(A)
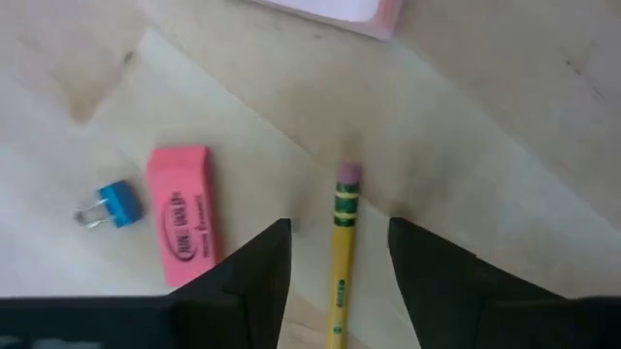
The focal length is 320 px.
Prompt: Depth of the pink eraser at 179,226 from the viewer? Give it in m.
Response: About 0.106 meters.

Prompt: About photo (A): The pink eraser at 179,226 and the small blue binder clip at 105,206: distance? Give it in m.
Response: About 0.029 meters.

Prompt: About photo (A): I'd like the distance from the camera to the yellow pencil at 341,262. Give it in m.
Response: About 0.106 meters.

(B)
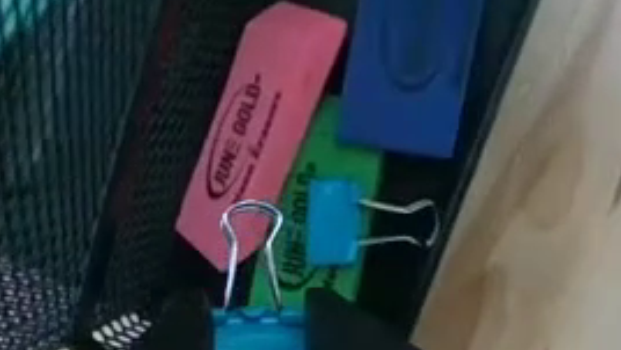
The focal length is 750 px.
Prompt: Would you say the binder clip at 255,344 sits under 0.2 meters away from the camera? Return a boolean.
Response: True

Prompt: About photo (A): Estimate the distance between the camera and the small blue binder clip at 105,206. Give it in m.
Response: About 0.110 meters.

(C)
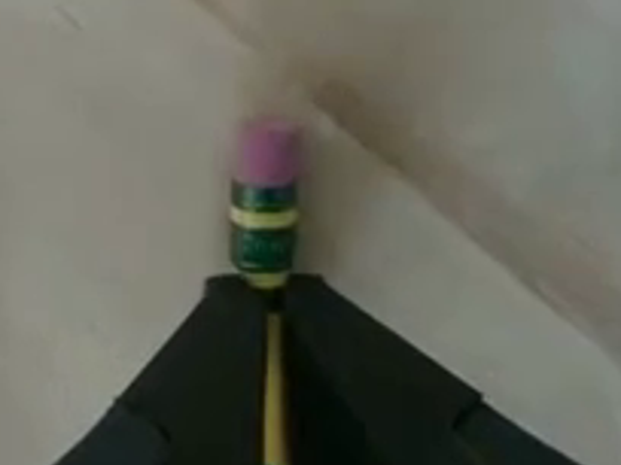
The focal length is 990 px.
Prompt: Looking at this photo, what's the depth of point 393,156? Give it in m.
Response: About 0.107 meters.

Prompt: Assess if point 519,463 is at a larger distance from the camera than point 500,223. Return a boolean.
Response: False

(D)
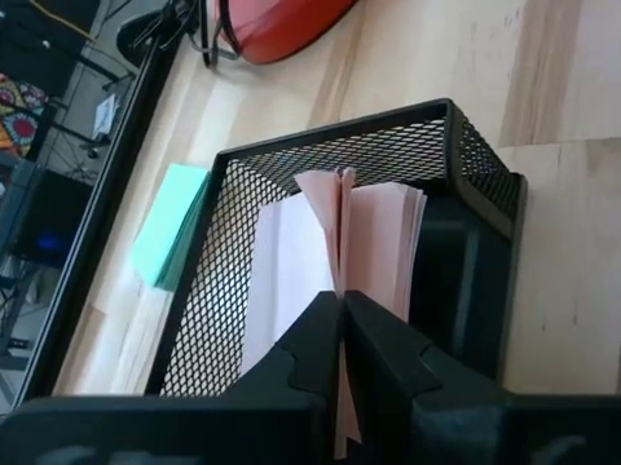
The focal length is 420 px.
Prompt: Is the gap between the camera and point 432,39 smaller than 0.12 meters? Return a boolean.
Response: False

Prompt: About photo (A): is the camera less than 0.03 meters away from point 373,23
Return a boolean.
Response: False

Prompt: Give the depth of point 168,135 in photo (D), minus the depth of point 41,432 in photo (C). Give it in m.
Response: 0.238 meters.

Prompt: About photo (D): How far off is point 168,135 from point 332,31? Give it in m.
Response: About 0.174 meters.

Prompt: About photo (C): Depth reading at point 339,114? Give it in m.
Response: About 0.105 meters.

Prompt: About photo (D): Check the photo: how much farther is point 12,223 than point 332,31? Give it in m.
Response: About 2.125 meters.

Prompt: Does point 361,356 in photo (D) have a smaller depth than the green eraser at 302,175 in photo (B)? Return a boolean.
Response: True

